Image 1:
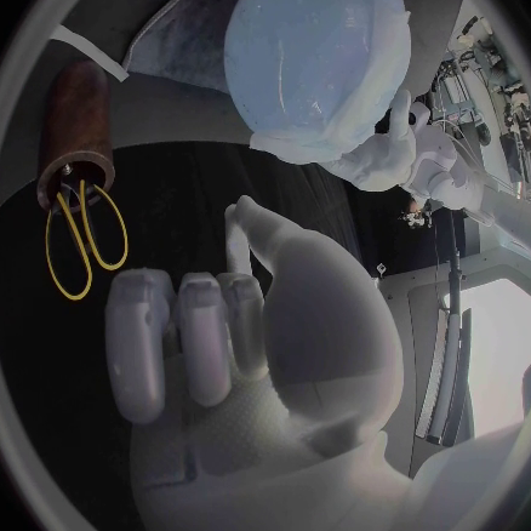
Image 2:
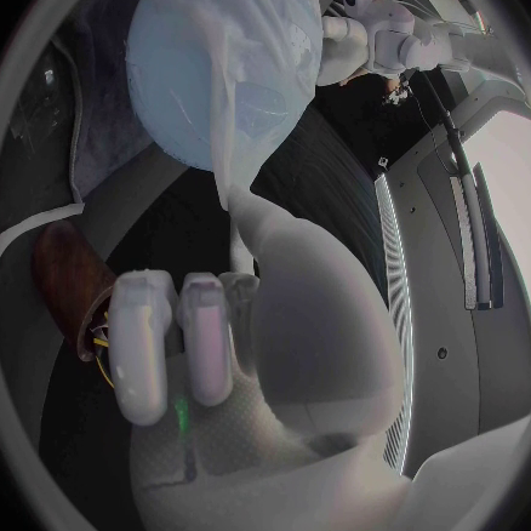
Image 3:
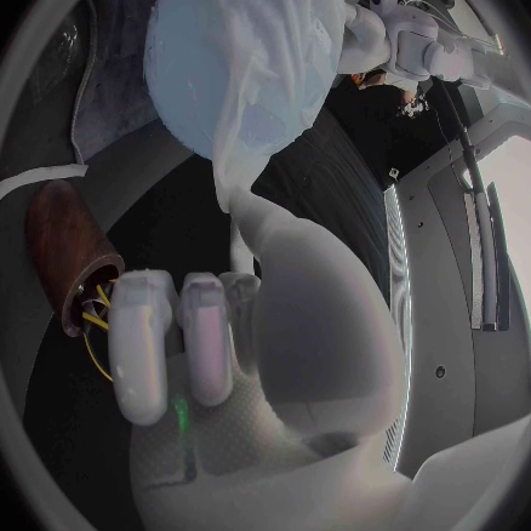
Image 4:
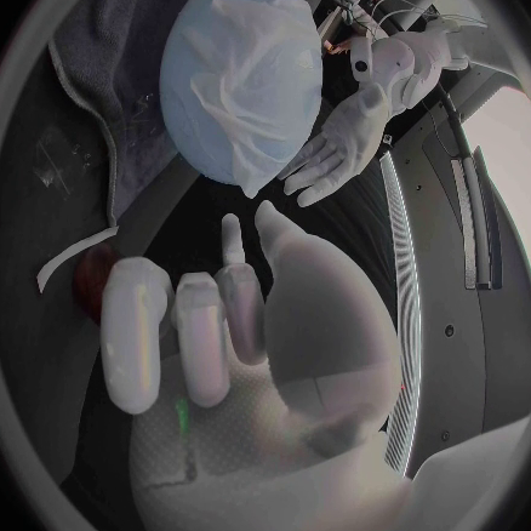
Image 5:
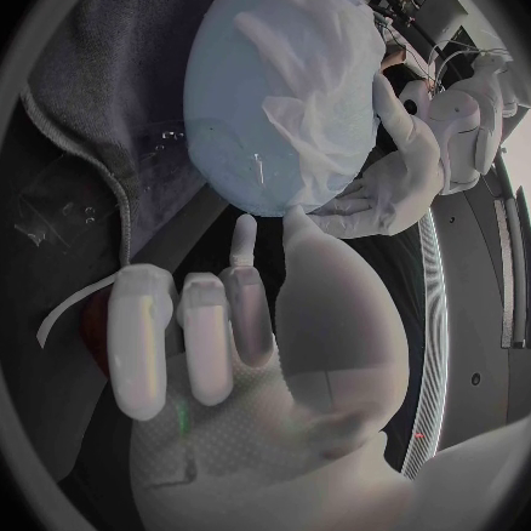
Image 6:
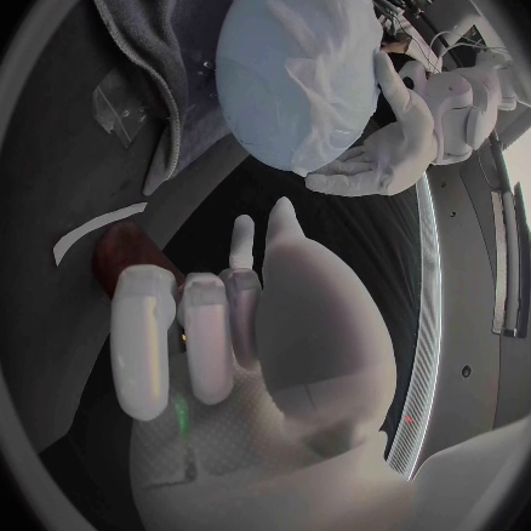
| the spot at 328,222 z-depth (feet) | 3.0 |
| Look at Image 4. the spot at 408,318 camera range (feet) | 3.6 |
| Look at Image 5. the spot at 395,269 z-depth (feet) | 3.6 |
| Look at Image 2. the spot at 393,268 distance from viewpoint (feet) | 4.7 |
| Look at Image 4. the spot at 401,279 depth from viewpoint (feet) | 4.2 |
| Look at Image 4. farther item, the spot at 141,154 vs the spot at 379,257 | spot at 379,257 |
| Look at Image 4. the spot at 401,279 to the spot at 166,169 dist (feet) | 6.1 |
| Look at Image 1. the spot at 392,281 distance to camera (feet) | 6.9 |
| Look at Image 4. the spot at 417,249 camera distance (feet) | 3.9 |
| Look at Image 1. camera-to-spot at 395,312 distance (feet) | 5.4 |
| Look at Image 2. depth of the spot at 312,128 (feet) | 5.3 |
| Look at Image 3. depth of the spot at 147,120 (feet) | 0.5 |
